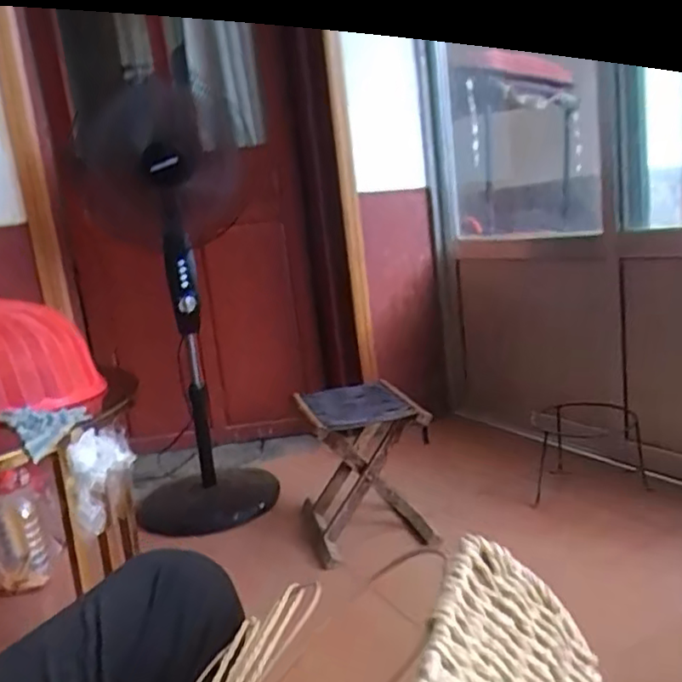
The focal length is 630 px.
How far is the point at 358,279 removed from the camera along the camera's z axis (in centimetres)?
175.6

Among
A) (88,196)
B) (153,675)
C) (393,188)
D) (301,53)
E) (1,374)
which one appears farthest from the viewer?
(393,188)

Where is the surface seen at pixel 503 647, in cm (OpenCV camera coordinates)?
(7.0, 13.1, 27.0)

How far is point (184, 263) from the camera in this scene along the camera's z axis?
1.462 meters

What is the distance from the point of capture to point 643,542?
1.408m

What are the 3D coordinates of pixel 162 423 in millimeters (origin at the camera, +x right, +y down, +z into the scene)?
(-580, 267, 2063)

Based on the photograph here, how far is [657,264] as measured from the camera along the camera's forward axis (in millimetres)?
1528

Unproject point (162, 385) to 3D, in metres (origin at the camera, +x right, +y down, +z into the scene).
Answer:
(-0.570, 0.143, 2.028)

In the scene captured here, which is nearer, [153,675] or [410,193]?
[153,675]

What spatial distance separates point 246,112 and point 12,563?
123.3 centimetres

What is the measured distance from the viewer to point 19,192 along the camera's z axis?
1396 millimetres

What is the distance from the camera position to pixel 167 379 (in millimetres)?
2011

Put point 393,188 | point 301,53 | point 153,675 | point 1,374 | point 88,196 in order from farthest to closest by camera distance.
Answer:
1. point 393,188
2. point 88,196
3. point 301,53
4. point 1,374
5. point 153,675

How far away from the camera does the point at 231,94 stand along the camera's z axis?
1.718 m

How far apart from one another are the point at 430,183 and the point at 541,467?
78.1cm

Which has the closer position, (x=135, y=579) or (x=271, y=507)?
(x=135, y=579)

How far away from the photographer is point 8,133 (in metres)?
1.357

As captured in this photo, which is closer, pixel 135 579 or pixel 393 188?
pixel 135 579

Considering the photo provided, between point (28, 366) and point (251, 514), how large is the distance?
2.444 ft

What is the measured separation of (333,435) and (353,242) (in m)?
0.574

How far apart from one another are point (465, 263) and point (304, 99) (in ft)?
2.662

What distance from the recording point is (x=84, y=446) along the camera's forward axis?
0.949m

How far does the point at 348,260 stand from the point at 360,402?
1.475 feet
